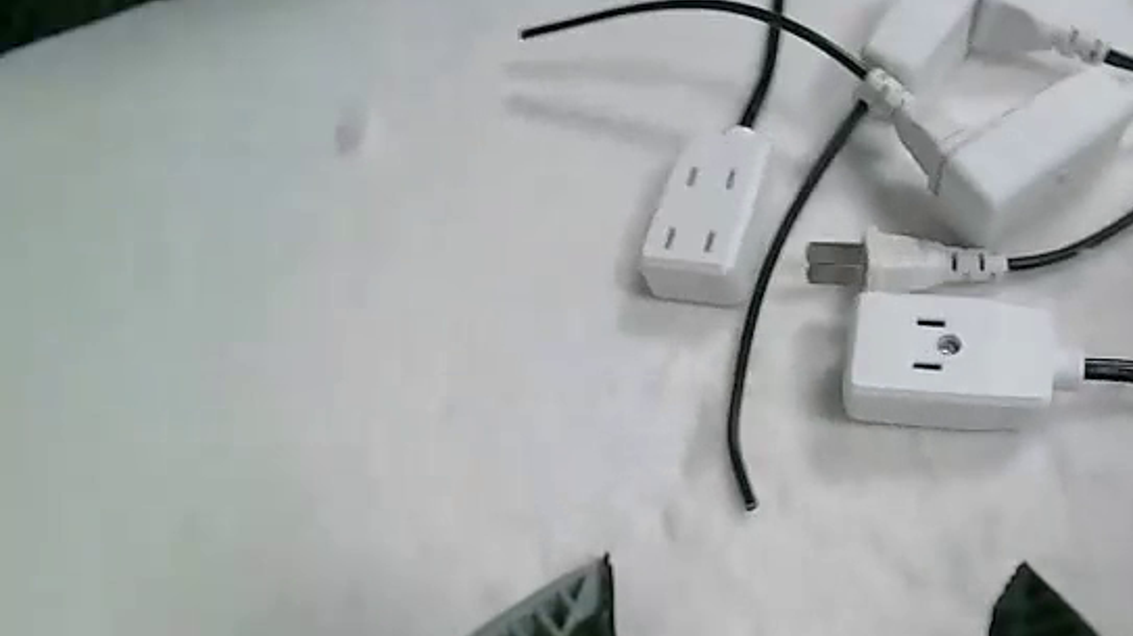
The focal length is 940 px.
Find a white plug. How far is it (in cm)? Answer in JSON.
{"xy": [702, 253], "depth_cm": 26.3}
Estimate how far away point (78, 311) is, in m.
0.34
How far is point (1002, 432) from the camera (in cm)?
23.9
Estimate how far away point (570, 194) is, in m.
0.31
